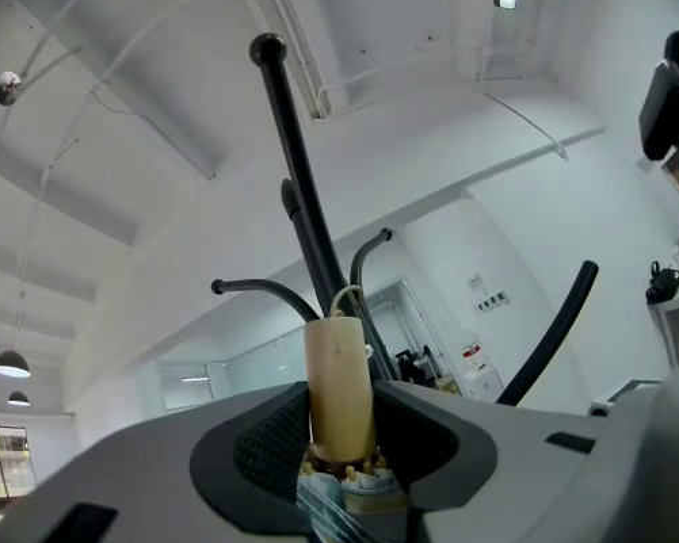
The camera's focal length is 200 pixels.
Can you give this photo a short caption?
Gripper at work in a white room
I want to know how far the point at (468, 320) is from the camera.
1.96 metres
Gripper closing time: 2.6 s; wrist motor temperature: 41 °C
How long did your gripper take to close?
My gripper took 2.6 s to close.
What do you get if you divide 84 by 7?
12
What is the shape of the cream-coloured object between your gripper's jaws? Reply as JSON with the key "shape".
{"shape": "cylinder"}
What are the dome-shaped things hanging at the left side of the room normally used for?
Lighting the room
